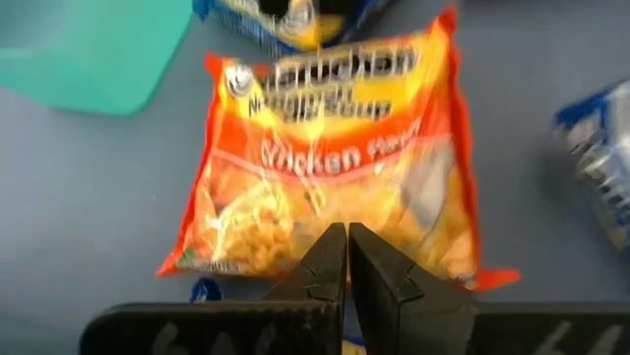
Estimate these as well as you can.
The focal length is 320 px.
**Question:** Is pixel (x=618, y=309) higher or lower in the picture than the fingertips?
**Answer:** lower

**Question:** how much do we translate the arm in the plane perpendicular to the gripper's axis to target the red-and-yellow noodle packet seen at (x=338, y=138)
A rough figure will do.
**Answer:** 0 centimeters to the left / 3 centimeters up

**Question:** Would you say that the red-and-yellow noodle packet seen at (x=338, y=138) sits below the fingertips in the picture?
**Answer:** no

